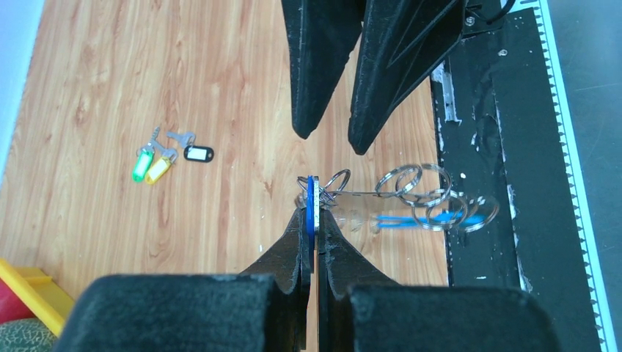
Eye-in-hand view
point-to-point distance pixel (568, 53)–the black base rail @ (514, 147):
121 mm
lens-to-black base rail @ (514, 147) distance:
333 mm
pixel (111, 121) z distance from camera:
502 mm
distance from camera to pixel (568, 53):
340 mm
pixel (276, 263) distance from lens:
84 mm
